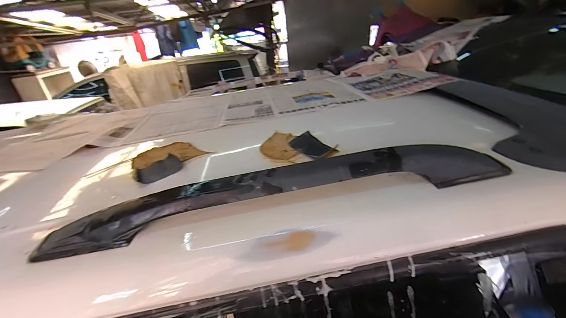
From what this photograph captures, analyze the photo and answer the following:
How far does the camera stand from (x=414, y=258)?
1.377ft

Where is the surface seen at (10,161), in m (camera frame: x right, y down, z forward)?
(-0.984, 0.009, 0.940)

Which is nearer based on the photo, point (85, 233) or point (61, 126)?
point (85, 233)

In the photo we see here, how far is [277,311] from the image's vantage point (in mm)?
414

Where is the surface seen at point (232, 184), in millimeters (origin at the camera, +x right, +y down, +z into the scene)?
(-88, 44, 455)

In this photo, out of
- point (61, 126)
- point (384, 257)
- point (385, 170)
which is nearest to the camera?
point (384, 257)

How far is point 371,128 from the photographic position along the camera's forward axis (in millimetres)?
708

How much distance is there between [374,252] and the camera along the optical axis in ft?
1.368

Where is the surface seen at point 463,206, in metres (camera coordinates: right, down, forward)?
(0.314, 0.083, 0.453)

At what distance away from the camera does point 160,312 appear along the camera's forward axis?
401 millimetres

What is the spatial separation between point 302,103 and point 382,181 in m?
0.477

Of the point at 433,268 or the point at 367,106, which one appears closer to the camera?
the point at 433,268

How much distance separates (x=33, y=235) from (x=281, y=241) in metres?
0.465

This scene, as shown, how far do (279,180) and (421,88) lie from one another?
0.668m

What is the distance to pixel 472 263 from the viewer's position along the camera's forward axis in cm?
42.2

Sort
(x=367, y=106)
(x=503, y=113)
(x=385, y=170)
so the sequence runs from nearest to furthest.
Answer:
(x=385, y=170) < (x=503, y=113) < (x=367, y=106)

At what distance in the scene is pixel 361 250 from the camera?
1.376 feet

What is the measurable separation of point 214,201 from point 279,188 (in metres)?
0.114

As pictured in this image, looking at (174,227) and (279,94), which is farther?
(279,94)

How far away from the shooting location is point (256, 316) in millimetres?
411

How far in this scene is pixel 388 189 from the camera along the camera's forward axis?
48.7 centimetres

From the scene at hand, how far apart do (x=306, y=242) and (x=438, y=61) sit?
1.077 m

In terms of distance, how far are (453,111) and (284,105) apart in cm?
50.1
